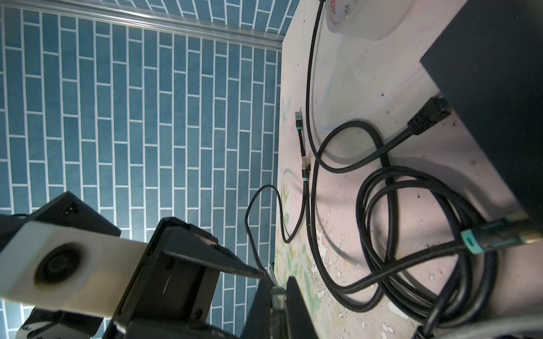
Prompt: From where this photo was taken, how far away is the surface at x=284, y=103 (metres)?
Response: About 0.556 m.

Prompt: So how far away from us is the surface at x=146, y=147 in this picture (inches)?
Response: Roughly 23.2 in from the viewpoint.

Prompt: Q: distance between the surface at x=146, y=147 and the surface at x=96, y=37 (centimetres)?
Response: ~30.6 cm

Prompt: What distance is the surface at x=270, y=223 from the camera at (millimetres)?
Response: Somewhere near 701 mm.

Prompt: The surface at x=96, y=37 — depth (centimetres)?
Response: 53.4 cm from the camera.

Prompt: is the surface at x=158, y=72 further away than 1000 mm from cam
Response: No.

